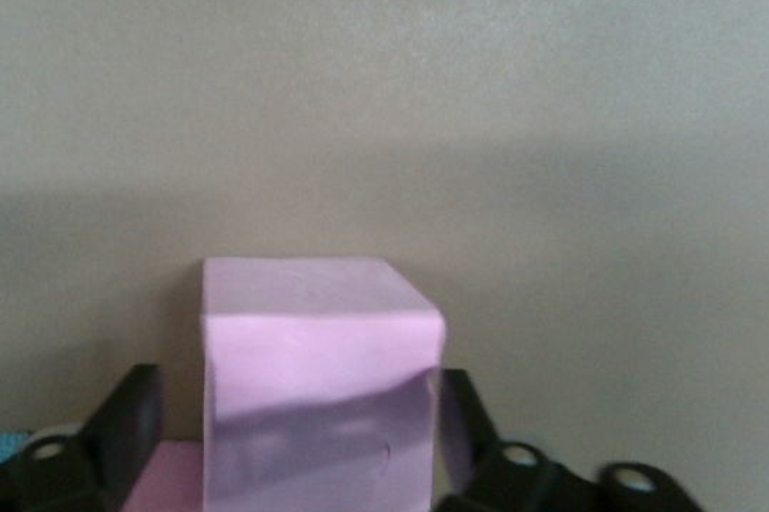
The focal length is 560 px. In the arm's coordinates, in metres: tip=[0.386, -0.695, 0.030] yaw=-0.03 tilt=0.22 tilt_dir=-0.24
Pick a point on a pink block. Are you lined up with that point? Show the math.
Pink block: pixel (323, 345)
Going straight down, the gripper lands at: (300, 403)
Error right in the image ≈ 0.003 m
Error up in the image ≈ 0.025 m
Image right, in the arm's axes = (cos(yaw), sin(yaw)) = (cos(-0.03), sin(-0.03)) = (1.000, -0.030)
Image up, in the arm's axes = (-sin(yaw), cos(yaw)) = (0.030, 1.000)
Move = error right · image right + error up · image up = 0.003 · (1.000, -0.030) + 0.025 · (0.030, 1.000) = (0.004, 0.025) m
New position = tip + move = (0.386, -0.695) + (0.004, 0.025) = (0.390, -0.670) m
Length of the move = √(0.004² + 0.025²) = 0.025 m
Lined up (within 0.02 m)? 0.025 ≥ 0.02, so no
